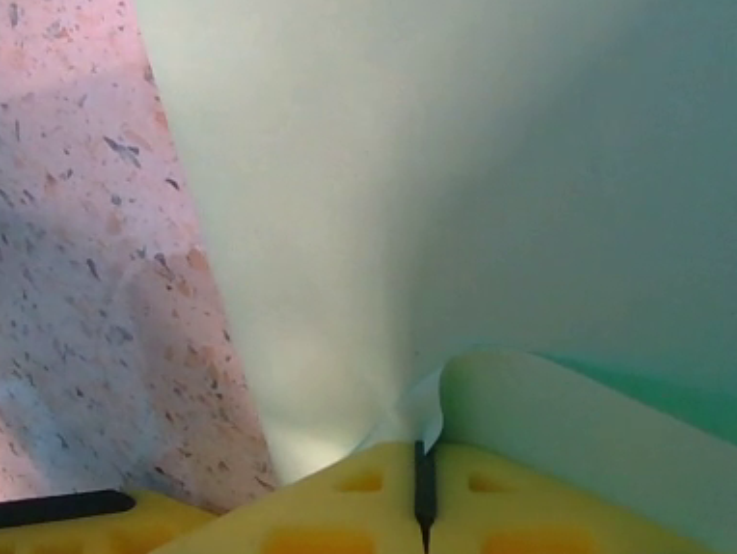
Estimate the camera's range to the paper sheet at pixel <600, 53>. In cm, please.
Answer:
Its depth is about 6.2 cm.
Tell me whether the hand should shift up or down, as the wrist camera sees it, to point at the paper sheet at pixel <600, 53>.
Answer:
Up.
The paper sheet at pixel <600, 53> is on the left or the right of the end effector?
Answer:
Right, that's it.
